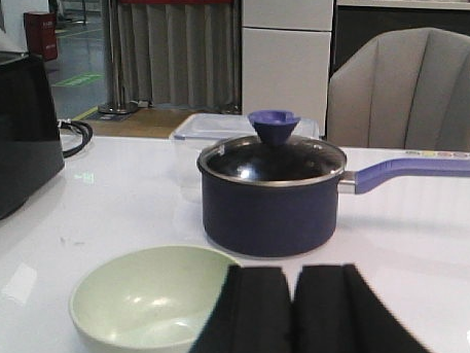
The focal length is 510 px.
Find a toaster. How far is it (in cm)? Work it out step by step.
Location: (8, 134)
Edges: (10, 53), (10, 213)
Apparent size = 213 - 53 = 160 px
Real size ≈ 20.3 cm
Depth = focal length × real size / apparent size = 510 × 20.3 / 160 = 64.7 cm
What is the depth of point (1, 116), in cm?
58.7
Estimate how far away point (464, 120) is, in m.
1.404
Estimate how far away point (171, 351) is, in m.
0.341
